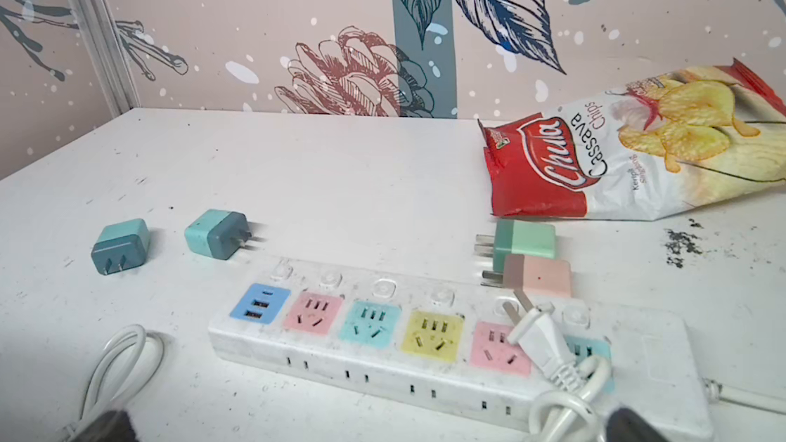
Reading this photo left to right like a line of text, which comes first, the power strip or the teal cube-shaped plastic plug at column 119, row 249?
the teal cube-shaped plastic plug
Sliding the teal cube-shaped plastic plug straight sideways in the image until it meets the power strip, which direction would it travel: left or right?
right
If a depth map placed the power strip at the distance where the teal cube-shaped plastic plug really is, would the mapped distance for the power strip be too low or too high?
too high
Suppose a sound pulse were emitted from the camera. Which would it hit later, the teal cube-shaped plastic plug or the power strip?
the teal cube-shaped plastic plug
